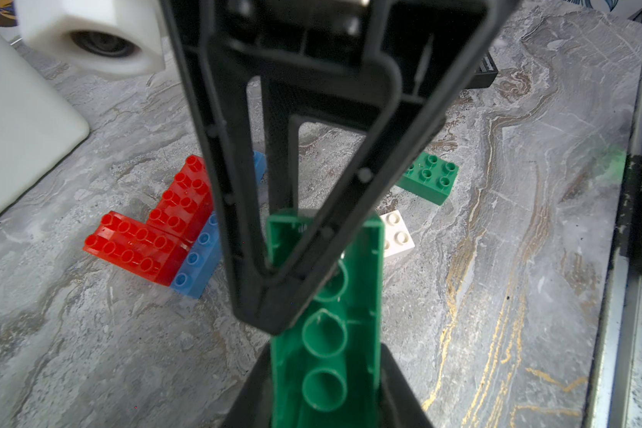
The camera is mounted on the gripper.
Give the straight-line distance between the green brick at pixel [429, 176] and the tool tip. Answer in inches. 6.9 in
